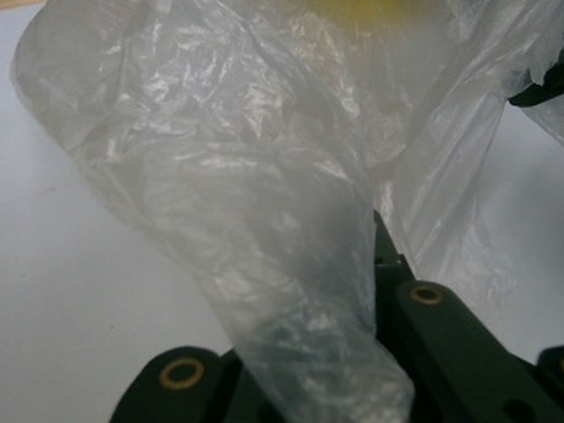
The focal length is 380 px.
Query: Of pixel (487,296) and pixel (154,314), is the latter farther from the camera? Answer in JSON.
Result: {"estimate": false}
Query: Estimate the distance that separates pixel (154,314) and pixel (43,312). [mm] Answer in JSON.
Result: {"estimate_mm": 51}
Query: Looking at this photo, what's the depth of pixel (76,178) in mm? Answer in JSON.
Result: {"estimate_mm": 232}
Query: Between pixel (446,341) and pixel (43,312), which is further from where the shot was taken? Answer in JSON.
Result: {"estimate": "pixel (43,312)"}
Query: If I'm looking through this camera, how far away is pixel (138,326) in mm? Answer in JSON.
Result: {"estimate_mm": 192}
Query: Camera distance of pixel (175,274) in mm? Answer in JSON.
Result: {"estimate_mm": 210}
